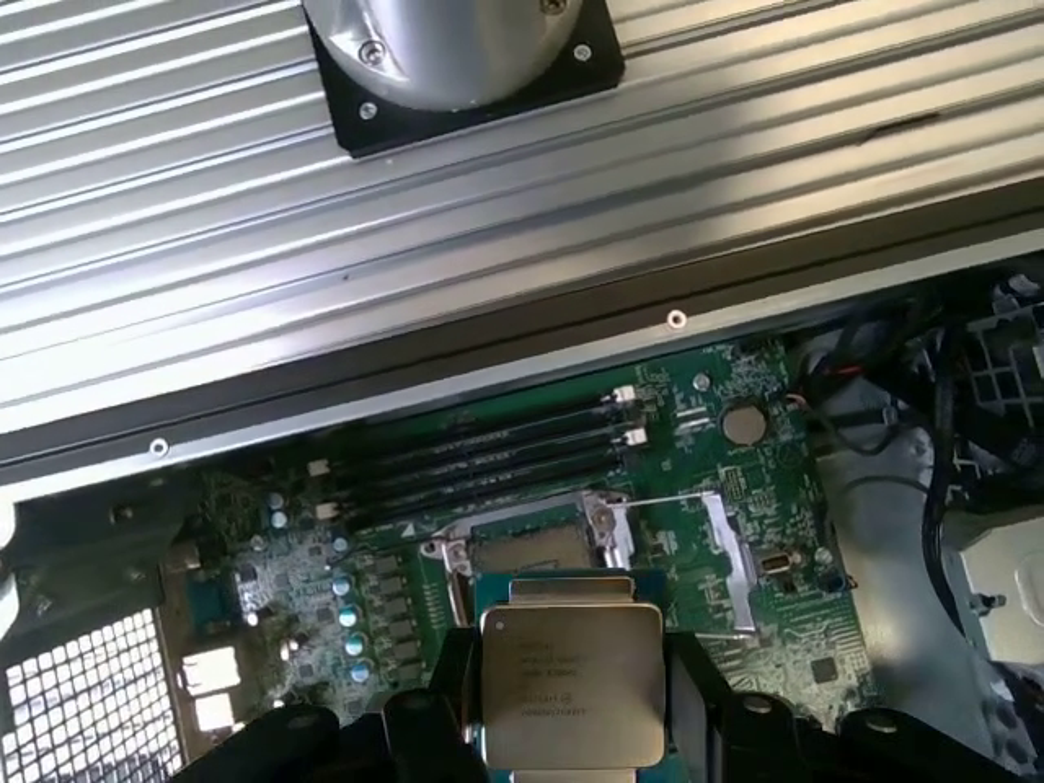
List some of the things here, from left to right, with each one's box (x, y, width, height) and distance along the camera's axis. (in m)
1. green motherboard: [201, 341, 673, 387], 0.317 m
2. silver metal dome: [303, 0, 279, 111], 0.312 m
3. black cable: [922, 326, 42, 307], 0.269 m

